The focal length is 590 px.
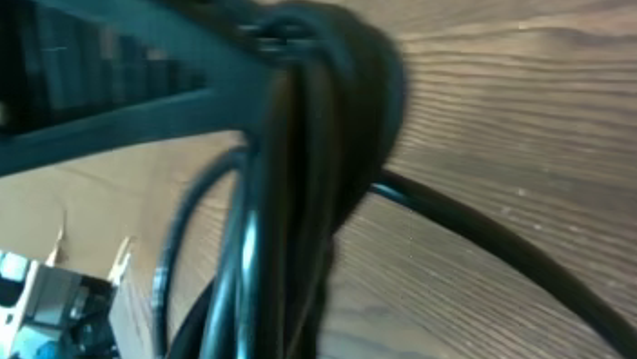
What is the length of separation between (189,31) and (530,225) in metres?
0.210

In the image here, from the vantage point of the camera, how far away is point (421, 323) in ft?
1.021

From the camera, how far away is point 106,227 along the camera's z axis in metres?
0.867

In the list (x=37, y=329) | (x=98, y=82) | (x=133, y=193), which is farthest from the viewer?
(x=37, y=329)

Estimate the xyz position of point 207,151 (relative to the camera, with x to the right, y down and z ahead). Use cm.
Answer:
(-13.5, -3.4, 70.2)

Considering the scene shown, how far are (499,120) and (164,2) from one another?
0.778 ft

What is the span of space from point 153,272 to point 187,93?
0.683 metres

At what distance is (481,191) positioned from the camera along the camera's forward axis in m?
0.306

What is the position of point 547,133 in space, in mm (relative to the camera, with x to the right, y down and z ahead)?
(101, -21, 283)

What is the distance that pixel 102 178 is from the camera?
84.2cm

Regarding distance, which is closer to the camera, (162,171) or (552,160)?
(552,160)

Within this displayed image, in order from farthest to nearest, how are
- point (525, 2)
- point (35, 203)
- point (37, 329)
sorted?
point (37, 329) → point (35, 203) → point (525, 2)

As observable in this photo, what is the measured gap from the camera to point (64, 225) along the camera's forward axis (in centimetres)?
83.6

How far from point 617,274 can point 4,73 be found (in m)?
0.219

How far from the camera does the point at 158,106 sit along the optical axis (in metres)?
0.117

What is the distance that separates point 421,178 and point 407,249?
0.041 meters

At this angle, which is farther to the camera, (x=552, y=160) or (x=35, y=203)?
(x=35, y=203)

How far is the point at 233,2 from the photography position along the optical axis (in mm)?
115

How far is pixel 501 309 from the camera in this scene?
0.897 feet

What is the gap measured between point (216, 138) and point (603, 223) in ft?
1.655

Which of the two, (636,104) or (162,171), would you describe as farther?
(162,171)

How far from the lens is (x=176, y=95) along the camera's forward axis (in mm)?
115

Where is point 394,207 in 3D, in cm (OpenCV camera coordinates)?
(4.3, 1.7, 36.0)
